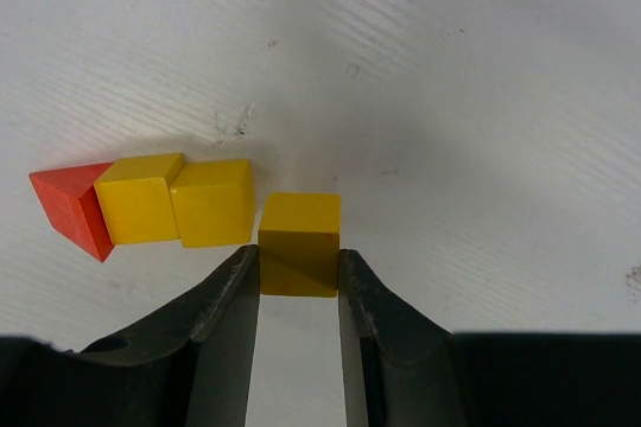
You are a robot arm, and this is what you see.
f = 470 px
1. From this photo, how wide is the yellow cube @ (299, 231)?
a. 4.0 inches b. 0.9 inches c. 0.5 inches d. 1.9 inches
b
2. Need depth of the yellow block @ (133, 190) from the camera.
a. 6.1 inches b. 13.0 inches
a
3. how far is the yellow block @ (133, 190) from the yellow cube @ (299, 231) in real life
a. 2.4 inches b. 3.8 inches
a
